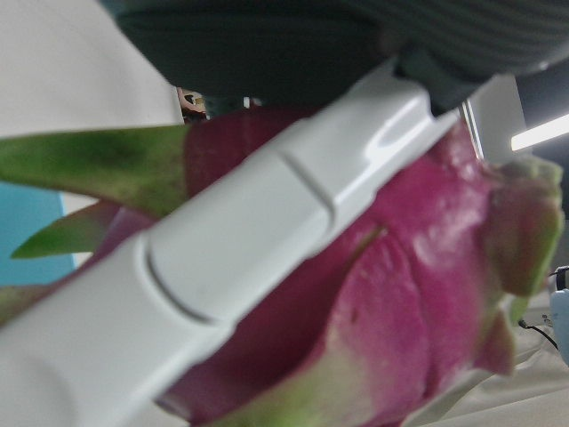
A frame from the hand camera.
Could you estimate how far the surface at column 288, row 13 is from the camera? Give it in cm. Answer: Approximately 7.3 centimetres
Could you estimate how far the surface at column 212, row 135 is from the camera? Give it in cm. Answer: Approximately 9.1 centimetres
Could you estimate how far the surface at column 311, row 334 is from the camera? Give it in cm. Answer: Approximately 7.5 centimetres
Could you estimate how far the surface at column 52, row 83 is from the camera? Give it in cm. Answer: Approximately 57.7 centimetres
Could you estimate how far the surface at column 316, row 108 is from the camera? Give it in cm. Answer: Approximately 9.5 centimetres
Could you estimate how far the surface at column 422, row 87 is from the camera? Give it in cm. Answer: Approximately 7.3 centimetres
The surface at column 393, row 295: less than 4 centimetres from camera? Answer: No
Determine the distance from the surface at column 422, row 87 to the surface at column 212, row 135. Give it in cm. Answer: Approximately 4.4 centimetres
